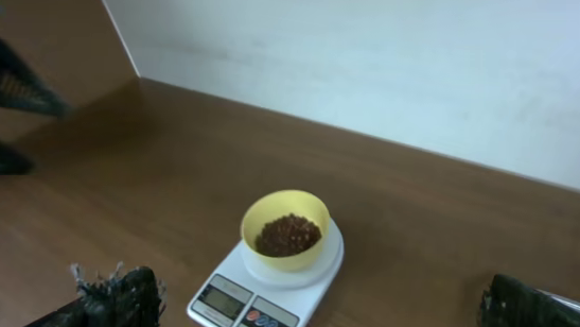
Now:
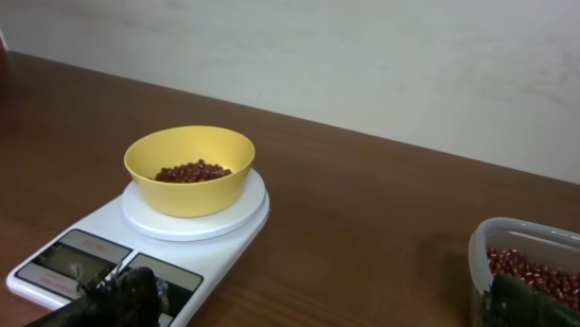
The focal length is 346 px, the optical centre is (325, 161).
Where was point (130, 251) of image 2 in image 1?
[252, 294]
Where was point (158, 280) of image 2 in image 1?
[272, 319]
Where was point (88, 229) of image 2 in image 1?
[225, 275]
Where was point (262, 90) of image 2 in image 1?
[338, 113]
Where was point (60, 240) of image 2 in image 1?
[210, 283]
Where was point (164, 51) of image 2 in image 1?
[254, 79]
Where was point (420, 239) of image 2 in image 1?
[465, 280]
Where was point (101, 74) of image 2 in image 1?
[207, 97]
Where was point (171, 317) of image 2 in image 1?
out of view
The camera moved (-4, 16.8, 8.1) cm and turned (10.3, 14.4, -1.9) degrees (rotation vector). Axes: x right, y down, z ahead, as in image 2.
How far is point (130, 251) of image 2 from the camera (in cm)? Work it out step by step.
Same point in image 1: (252, 294)
Lens distortion: small
With the camera's turn undone = (252, 294) rotated by (-10.3, -14.4, 1.9) degrees = (134, 385)
Parallax in y = 385 - 251 = 134 px
Pixels from centre = 385 - 161 = 224 px
Depth = (focal length * move down - pixels from centre * move ahead) / parallax = (346 * 16.8 - 224 * 8.1) / 134 = (5812.8 - 1814.4) / 134 = 3998.4 / 134 = 29.8 cm
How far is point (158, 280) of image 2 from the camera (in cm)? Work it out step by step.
Same point in image 1: (272, 319)
Lens distortion: small
With the camera's turn undone = (272, 319) rotated by (-10.3, -14.4, 1.9) degrees = (157, 416)
Parallax in y = 416 - 280 = 136 px
Pixels from centre = 416 - 161 = 255 px
Depth = (focal length * move down - pixels from centre * move ahead) / parallax = (346 * 16.8 - 255 * 8.1) / 136 = (5812.8 - 2065.5) / 136 = 3747.3 / 136 = 27.6 cm
